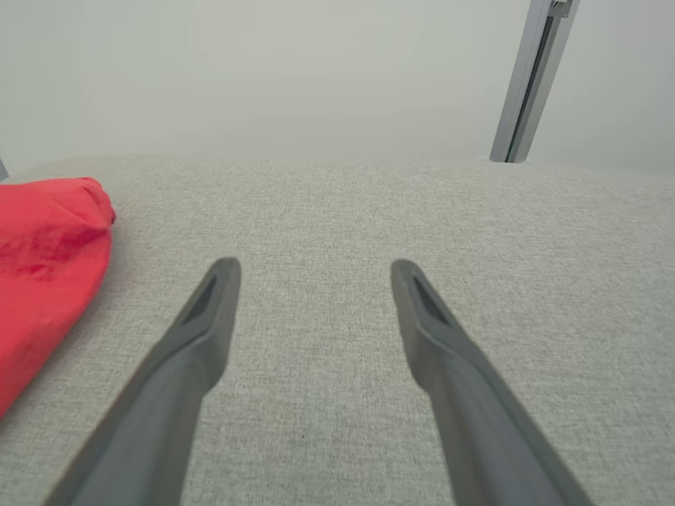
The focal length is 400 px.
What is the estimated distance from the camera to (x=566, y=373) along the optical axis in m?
0.19

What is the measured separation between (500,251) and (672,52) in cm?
60.6

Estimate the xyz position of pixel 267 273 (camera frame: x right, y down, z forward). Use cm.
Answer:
(-4.2, 1.2, 24.1)

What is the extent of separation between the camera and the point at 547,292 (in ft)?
0.76

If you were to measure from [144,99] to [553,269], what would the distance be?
68.7 centimetres

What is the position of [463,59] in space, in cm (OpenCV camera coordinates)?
(19.9, -30.5, 60.9)

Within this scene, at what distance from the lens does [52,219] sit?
19.6cm

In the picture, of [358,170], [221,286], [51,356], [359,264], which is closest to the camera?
[221,286]

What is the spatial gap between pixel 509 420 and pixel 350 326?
0.15m

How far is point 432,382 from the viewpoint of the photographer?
0.08m

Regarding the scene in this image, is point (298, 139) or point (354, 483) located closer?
point (354, 483)

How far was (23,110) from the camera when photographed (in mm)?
695

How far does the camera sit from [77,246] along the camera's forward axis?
0.20m

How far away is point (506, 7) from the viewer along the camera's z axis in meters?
0.57

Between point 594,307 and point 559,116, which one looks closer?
point 594,307

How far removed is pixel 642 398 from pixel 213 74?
2.217 ft

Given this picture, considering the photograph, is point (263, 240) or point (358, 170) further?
point (358, 170)

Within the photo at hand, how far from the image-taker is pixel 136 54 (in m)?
0.62

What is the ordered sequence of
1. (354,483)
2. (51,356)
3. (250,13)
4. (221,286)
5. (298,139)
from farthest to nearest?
(298,139)
(250,13)
(51,356)
(354,483)
(221,286)

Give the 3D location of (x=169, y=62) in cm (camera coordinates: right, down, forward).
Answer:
(-27.6, -31.5, 62.7)

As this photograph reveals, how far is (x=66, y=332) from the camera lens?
0.617ft

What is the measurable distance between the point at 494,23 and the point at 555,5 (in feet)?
0.31

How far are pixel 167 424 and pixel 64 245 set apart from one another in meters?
0.18
